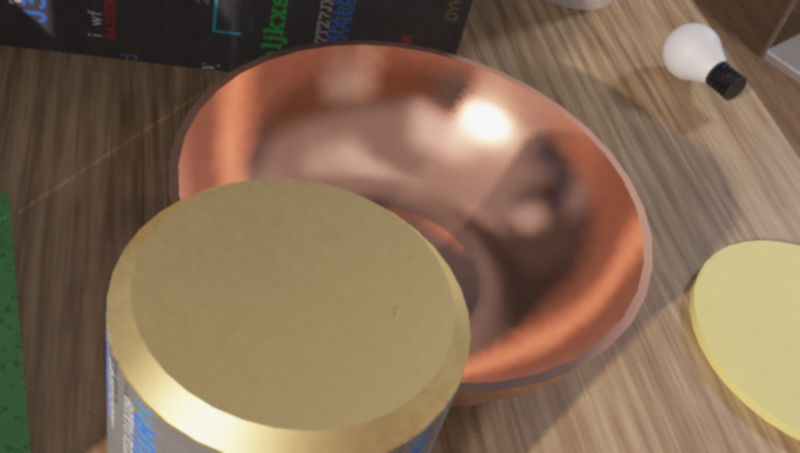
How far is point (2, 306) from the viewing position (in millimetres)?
299

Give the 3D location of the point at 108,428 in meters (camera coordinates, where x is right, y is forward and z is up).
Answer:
(-0.056, 0.182, -0.039)

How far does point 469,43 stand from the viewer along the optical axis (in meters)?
0.46

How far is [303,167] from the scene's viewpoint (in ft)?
1.17

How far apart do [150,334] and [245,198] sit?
0.121ft

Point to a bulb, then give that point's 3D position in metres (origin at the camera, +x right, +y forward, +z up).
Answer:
(702,59), at (0.145, 0.458, 0.080)

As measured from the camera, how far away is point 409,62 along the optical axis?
36.7 centimetres

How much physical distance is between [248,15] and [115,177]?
0.09m

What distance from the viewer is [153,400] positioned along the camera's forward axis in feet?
0.50

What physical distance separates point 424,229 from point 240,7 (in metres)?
0.12

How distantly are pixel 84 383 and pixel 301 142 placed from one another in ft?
0.40

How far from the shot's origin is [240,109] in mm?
337

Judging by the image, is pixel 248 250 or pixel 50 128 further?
pixel 50 128

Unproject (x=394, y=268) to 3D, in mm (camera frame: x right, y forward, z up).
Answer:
(-1, 179, -8)

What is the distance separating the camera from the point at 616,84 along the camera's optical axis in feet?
1.52

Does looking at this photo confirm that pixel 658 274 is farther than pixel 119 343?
Yes

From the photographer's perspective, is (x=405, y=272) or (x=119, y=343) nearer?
(x=119, y=343)

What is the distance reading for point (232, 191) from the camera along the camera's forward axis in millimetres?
185
